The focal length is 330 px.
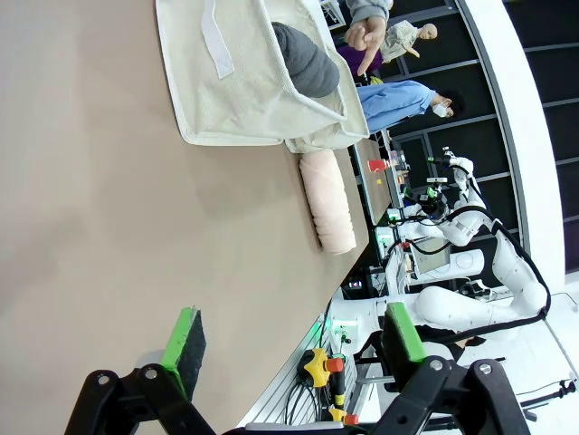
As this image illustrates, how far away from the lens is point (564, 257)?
9.960ft

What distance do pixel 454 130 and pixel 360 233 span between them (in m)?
3.633

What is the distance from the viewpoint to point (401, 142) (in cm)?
423.5

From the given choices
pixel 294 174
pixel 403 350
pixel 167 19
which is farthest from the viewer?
pixel 294 174

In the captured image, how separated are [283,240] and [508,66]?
4346 mm

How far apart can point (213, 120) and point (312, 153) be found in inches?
13.17

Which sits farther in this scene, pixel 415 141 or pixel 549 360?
pixel 415 141

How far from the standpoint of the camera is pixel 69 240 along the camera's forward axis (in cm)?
20.4

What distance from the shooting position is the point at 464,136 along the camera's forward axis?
3.820 metres

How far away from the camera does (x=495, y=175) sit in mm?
3669

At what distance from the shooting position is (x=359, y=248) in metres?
1.022

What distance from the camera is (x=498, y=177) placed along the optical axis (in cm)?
363.8

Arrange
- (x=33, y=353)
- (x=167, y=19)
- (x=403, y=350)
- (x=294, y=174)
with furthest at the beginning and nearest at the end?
1. (x=294, y=174)
2. (x=167, y=19)
3. (x=33, y=353)
4. (x=403, y=350)

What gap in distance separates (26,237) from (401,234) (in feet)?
7.023

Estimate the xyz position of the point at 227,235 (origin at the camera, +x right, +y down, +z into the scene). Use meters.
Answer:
(-0.075, 0.015, 0.394)

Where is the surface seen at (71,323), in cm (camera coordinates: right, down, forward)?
(-15.5, 7.2, 19.1)

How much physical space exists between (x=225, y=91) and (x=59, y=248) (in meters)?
0.222

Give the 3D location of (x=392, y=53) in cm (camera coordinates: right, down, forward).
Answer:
(95.6, -155.9, 266.5)

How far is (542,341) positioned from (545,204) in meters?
1.672

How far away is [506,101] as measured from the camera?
327.9cm

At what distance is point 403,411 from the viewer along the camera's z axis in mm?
73

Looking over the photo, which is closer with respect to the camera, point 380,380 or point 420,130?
point 380,380

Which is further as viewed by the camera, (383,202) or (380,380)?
(383,202)
